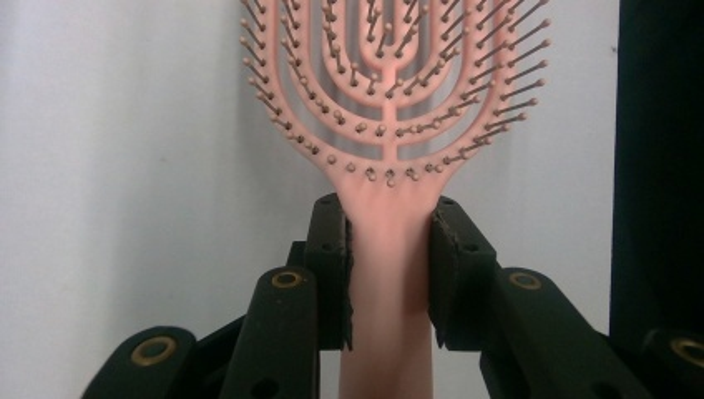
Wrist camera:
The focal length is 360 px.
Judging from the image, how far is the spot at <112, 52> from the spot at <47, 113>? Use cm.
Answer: Approximately 3.4cm
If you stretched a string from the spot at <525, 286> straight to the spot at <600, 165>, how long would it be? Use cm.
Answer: Approximately 10.0cm
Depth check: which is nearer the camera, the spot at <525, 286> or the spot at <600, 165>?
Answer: The spot at <525, 286>
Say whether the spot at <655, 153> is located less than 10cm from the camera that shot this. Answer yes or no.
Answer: No
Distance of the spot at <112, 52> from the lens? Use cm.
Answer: Approximately 14.0cm
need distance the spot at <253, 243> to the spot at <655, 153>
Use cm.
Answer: Approximately 16.2cm
